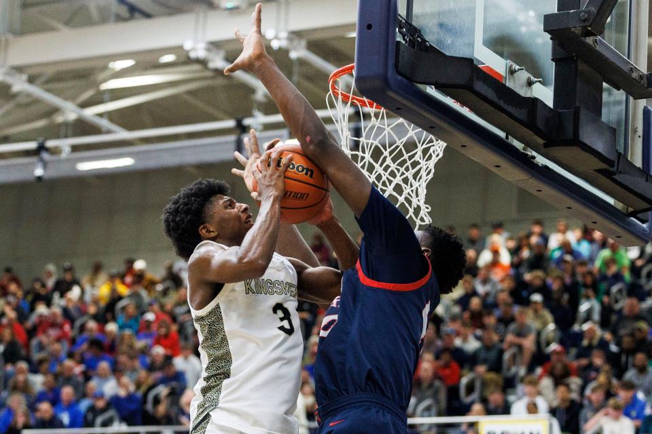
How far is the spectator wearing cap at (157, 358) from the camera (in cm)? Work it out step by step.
Endpoints: (158, 344), (156, 371)
Physical size ~ 36.3 cm
Size in pixels = sqrt((158 - 156)**2 + (371 - 344)**2) = 27 px
Focal length ~ 970 px
Depth = focal length * physical size / size in pixels = 970 * 36.3 / 27 = 1304.1 cm
